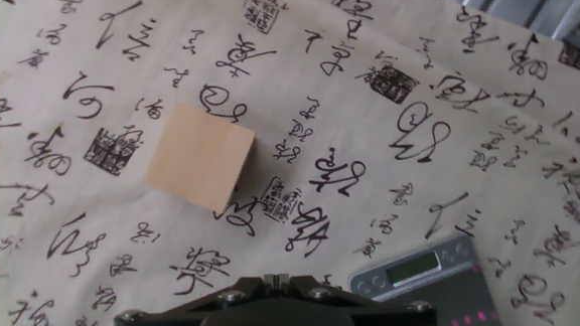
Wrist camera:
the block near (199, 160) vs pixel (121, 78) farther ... pixel (121, 78)
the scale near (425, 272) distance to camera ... 35.4 centimetres
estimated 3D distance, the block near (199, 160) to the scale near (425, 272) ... 19.2 centimetres
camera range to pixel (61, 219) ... 36.5 centimetres
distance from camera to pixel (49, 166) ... 36.9 centimetres
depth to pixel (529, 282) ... 36.4 centimetres
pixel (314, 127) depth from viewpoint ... 37.3 centimetres
